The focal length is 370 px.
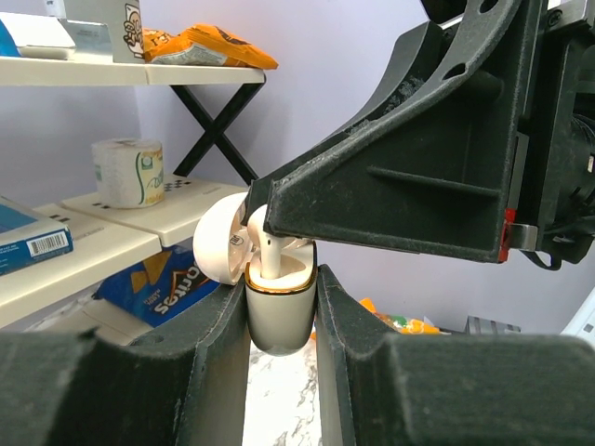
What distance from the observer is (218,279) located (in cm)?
11.3

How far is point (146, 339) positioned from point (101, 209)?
55.5 centimetres

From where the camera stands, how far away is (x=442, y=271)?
0.684 m

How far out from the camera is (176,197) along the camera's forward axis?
2.042ft

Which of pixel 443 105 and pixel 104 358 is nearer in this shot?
pixel 104 358

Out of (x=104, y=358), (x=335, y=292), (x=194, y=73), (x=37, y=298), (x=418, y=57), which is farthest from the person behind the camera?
(x=194, y=73)

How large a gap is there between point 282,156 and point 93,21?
361 millimetres

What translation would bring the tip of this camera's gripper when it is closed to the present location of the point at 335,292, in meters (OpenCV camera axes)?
(0.017, 0.001, -0.038)

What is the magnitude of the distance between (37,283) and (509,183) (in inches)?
16.06

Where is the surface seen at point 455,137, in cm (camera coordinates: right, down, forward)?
(5.5, -3.2, 12.9)

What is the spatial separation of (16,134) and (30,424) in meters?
0.720

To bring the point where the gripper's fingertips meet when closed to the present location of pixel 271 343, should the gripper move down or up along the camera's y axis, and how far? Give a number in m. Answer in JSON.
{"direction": "down", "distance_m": 0.018}

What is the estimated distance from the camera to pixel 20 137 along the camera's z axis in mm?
588

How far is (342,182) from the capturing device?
111mm

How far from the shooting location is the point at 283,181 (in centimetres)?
10.8

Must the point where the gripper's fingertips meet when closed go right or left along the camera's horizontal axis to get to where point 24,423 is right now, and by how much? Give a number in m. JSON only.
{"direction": "left", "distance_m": 0.017}

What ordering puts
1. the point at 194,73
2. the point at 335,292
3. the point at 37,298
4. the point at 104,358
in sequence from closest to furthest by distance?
the point at 104,358 → the point at 335,292 → the point at 37,298 → the point at 194,73

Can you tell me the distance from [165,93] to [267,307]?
2.477 feet

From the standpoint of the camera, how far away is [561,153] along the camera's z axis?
0.130 metres

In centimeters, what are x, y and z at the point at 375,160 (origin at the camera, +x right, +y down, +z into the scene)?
(2.4, -2.1, 11.6)

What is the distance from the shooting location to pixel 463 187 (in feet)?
0.401

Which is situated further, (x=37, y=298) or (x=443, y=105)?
(x=37, y=298)

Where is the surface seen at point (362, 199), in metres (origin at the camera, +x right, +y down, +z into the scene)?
(0.019, -0.009, 0.114)

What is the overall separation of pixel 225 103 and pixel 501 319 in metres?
0.659

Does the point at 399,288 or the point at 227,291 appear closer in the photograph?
the point at 227,291

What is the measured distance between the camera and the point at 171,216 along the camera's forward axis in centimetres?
53.1

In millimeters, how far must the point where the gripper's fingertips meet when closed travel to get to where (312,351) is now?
505
